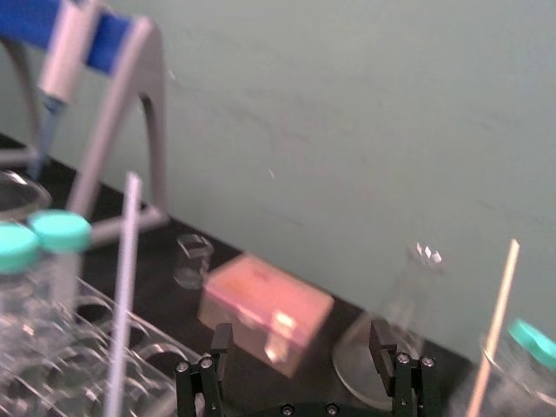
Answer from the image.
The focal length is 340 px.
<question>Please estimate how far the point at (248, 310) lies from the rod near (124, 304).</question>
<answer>About 15 centimeters apart.</answer>
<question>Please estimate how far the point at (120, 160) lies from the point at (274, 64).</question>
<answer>About 51 centimeters apart.</answer>
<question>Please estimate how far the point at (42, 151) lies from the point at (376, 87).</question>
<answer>About 55 centimeters apart.</answer>
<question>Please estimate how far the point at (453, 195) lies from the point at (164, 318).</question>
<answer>About 54 centimeters apart.</answer>
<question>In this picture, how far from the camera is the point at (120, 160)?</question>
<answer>Looks like 94 centimeters.</answer>
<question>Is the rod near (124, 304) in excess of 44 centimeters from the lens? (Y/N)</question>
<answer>N</answer>
